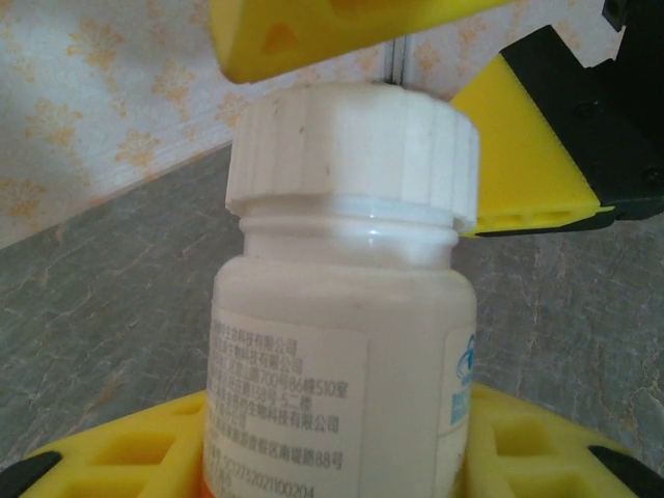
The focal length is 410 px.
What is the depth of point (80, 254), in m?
0.428
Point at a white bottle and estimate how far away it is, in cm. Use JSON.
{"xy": [342, 339], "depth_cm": 5.2}
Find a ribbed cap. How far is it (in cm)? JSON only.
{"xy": [386, 142], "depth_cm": 5.3}
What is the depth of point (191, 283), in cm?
39.0
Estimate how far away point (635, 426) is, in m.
0.275
